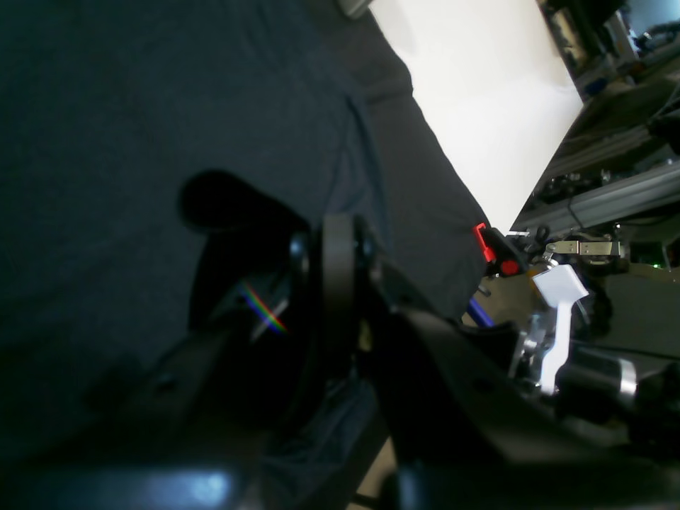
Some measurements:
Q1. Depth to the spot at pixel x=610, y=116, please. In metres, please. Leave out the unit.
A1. 1.623

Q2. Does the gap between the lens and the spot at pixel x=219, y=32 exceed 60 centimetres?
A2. no

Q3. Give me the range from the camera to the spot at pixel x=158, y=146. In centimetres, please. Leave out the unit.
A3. 27.9

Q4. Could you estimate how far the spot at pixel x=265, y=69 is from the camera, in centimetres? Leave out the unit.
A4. 37.2

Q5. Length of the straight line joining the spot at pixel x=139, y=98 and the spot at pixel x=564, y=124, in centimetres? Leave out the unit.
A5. 107.4

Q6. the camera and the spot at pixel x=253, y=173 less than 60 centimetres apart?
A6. yes

